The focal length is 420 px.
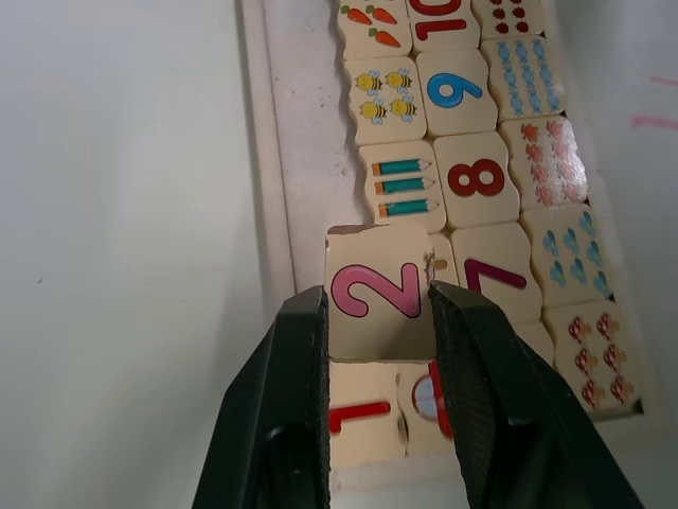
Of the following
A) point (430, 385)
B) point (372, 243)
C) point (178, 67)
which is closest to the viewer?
point (372, 243)

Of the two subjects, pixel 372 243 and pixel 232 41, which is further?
pixel 232 41

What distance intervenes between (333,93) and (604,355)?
0.137 metres

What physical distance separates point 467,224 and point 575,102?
0.231 feet

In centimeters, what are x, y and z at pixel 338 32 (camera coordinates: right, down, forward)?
(-0.1, -8.7, 16.4)

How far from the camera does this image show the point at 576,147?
0.523 ft

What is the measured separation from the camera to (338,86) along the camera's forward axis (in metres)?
0.160

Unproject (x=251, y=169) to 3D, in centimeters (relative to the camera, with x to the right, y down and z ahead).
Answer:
(-3.3, -3.1, 15.2)

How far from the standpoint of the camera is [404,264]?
100 mm

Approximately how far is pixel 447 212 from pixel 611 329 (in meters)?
0.071

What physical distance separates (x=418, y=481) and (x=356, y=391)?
0.036 metres

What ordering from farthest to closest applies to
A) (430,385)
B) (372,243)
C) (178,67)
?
(178,67), (430,385), (372,243)

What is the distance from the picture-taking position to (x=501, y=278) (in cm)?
14.7

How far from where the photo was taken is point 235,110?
0.157m

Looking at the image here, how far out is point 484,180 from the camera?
15.4 centimetres

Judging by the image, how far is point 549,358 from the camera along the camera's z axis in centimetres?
14.3

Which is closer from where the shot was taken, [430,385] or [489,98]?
[430,385]

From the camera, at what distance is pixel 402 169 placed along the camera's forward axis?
0.152m

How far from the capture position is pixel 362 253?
101 mm

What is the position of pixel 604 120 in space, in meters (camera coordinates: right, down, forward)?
(0.105, -0.053, 0.164)

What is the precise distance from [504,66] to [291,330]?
0.473 ft

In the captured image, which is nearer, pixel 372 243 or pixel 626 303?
pixel 372 243

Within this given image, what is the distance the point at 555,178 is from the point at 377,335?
4.17 inches
